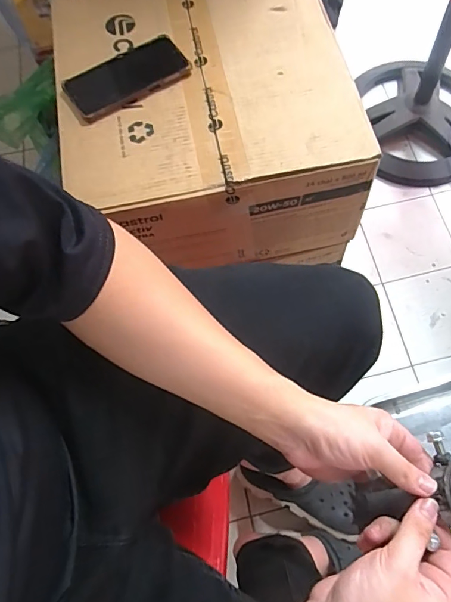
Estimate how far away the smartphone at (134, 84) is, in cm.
58.0
